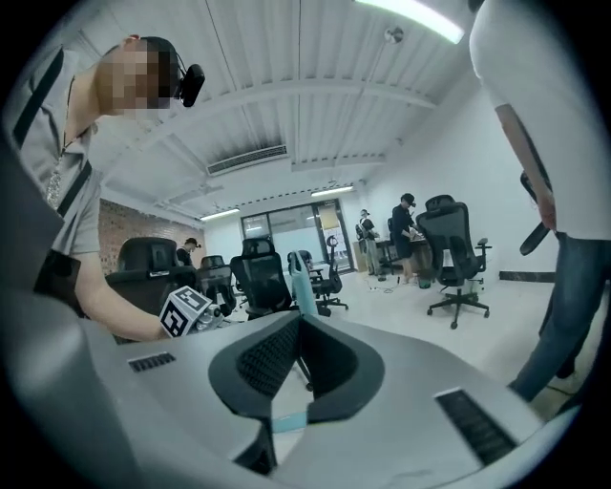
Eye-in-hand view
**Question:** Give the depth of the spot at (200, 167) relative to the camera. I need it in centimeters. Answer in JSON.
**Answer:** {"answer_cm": 210}

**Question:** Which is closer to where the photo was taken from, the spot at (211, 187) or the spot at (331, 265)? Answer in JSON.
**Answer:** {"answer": "spot at (331, 265)"}

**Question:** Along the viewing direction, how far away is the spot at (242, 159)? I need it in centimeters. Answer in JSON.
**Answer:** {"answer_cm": 203}

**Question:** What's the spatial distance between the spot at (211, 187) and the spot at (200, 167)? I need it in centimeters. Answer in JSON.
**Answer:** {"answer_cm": 63}

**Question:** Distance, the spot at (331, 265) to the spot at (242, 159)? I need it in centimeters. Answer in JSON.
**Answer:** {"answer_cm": 217}

